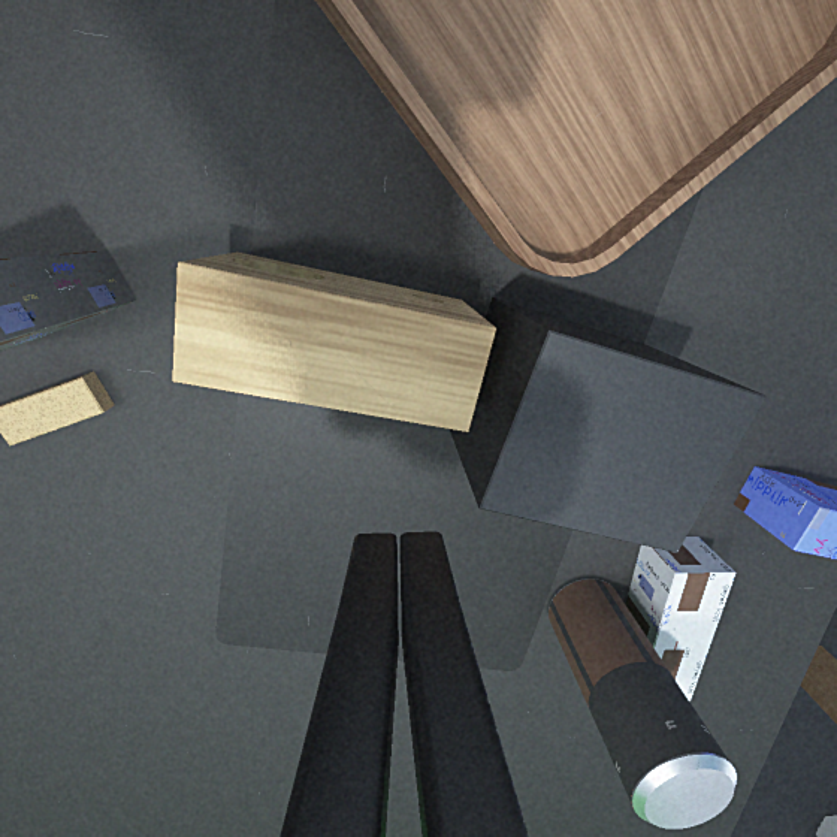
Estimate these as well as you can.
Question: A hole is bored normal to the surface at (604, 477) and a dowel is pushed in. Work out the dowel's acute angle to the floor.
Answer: 90 deg

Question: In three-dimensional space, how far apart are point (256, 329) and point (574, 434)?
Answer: 5.3 in

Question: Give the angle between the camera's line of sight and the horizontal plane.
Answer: 68 deg

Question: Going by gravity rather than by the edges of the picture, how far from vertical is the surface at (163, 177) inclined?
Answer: 90 deg

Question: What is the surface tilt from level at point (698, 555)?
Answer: 90 deg

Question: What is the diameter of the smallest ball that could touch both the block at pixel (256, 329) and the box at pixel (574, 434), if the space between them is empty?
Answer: 0.5 in

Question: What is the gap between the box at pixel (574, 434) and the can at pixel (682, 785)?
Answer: 3.6 in

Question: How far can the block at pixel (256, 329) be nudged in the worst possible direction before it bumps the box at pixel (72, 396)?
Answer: 3.0 in

